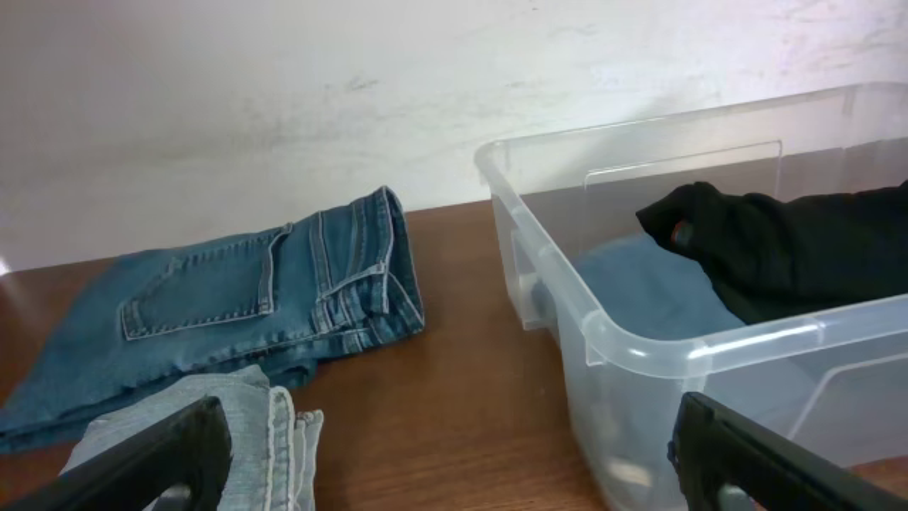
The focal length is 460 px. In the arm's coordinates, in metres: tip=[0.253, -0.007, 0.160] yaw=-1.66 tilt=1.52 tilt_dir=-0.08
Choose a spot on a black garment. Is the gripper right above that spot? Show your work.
Black garment: pixel (802, 256)
Spot straight below the gripper: below the picture
Gap right in the picture ≈ 0.239 m
Gap up in the picture ≈ 0.223 m
Picture right, in the arm's axes = (cos(yaw), sin(yaw)) = (cos(-1.66), sin(-1.66)) = (-0.089, -0.996)
Picture up, in the arm's axes = (-sin(yaw), cos(yaw)) = (0.996, -0.089)
Move = gap right × picture right + gap up × picture up = 0.239 × (-0.089, -0.996) + 0.223 × (0.996, -0.089) = (0.201, -0.258) m
New position = tip + move = (0.253, -0.007) + (0.201, -0.258) = (0.454, -0.265) m
Length of the move = √(0.201² + (-0.258)²) = 0.327 m
Lined up (within 0.02 m)? 0.327 ≥ 0.02, so no
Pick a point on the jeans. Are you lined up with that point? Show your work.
Jeans: pixel (285, 297)
Spot straight below the gripper: below the picture
Gap right in the picture ≈ -0.160 m
Gap up in the picture ≈ 0.257 m
Picture right, in the arm's axes = (cos(yaw), sin(yaw)) = (cos(-1.66), sin(-1.66)) = (-0.089, -0.996)
Picture up, in the arm's axes = (-sin(yaw), cos(yaw)) = (0.996, -0.089)
Move = gap right × picture right + gap up × picture up = -0.160 × (-0.089, -0.996) + 0.257 × (0.996, -0.089) = (0.270, 0.136) m
New position = tip + move = (0.253, -0.007) + (0.270, 0.136) = (0.523, 0.129) m
Length of the move = √(0.270² + 0.136²) = 0.302 m
Lined up (within 0.02 m)? 0.302 ≥ 0.02, so no
